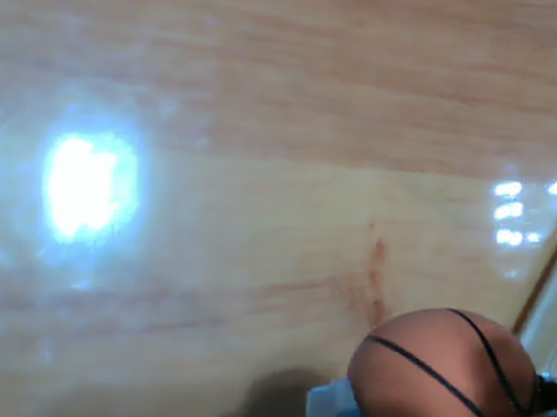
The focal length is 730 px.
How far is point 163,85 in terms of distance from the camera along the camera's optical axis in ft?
1.28

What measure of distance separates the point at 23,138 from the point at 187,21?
10.4 cm

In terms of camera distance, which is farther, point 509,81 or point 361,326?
point 509,81

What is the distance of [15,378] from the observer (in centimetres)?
35.7

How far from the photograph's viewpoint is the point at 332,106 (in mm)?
414

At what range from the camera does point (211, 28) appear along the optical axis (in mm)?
401

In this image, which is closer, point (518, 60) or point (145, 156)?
point (145, 156)

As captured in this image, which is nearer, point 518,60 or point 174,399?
point 174,399

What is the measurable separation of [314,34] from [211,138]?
84mm

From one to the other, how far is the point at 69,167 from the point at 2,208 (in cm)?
3.7

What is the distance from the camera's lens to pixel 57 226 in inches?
14.57

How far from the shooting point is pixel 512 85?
1.458ft

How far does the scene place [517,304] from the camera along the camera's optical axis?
431 mm

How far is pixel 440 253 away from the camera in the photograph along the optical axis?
42.1 centimetres

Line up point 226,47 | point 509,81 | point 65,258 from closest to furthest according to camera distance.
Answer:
point 65,258 → point 226,47 → point 509,81

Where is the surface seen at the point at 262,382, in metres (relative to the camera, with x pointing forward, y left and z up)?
(0.387, 0.009, -0.092)

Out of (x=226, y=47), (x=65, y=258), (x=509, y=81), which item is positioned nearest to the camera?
(x=65, y=258)

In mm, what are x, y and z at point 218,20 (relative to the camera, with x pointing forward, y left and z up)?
(402, 32, 101)

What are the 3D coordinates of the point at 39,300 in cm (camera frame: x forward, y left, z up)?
(36.4, 11.6, -4.5)

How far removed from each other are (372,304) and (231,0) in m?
0.18

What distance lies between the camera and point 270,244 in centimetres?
39.6

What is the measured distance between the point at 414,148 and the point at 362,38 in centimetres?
7.0
